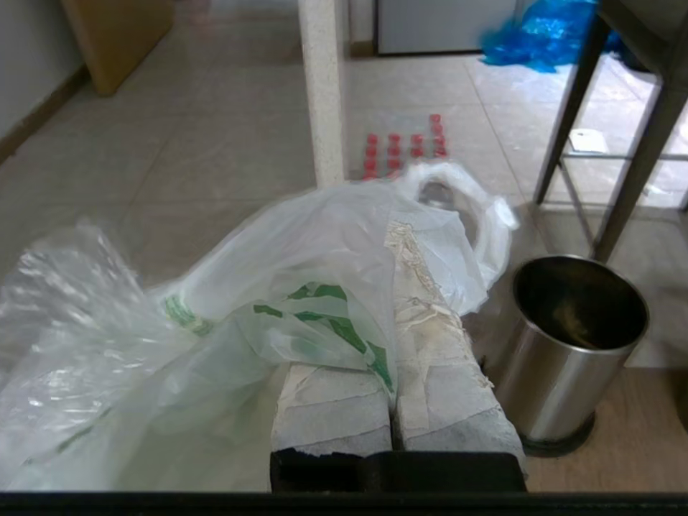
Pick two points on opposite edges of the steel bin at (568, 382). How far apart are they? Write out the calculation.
Physical size ≈ 35.6 cm
Endpoints: (557, 456), (587, 260)
Size in pixels = sqrt((587 - 557)^2 + (456 - 260)^2) = 198 px
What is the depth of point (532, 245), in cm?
122.7
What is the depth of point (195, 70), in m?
2.30
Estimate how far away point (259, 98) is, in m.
2.02
